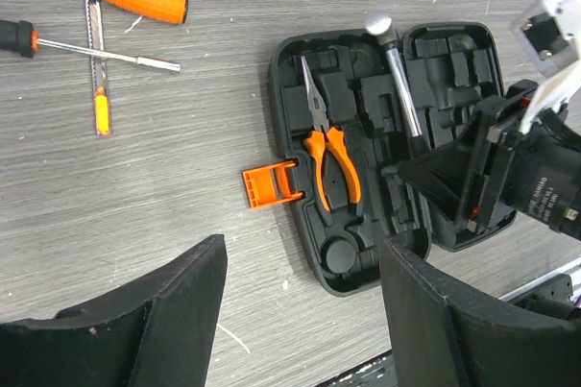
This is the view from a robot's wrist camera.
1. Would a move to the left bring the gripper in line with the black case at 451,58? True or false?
False
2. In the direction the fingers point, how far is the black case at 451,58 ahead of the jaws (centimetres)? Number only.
32.3
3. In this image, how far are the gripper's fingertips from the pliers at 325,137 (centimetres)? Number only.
23.3
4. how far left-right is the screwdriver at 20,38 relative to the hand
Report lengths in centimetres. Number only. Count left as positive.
+19.9
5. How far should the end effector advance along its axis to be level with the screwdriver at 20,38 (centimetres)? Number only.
17.1
